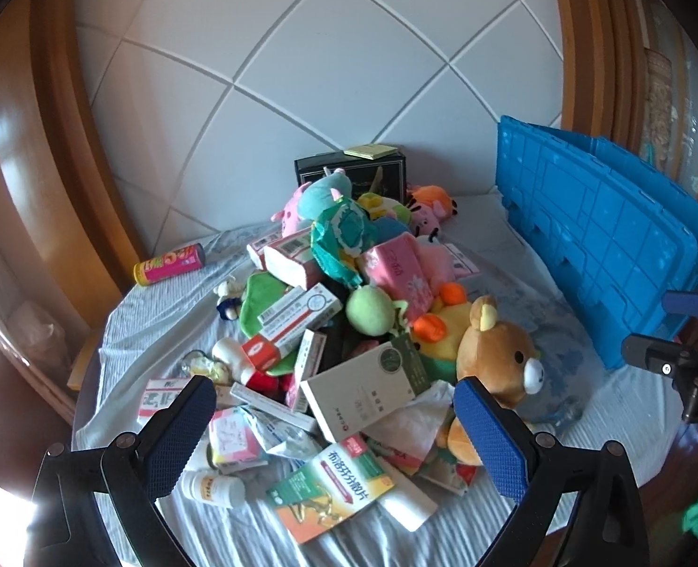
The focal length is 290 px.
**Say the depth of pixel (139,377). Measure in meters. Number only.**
0.435

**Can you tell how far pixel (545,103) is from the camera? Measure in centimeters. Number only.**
69.1

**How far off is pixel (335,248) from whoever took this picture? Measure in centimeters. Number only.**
37.0

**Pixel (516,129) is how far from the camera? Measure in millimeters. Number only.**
512

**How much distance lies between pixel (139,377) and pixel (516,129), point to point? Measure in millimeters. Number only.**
954

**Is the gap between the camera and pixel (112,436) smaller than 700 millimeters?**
Yes.

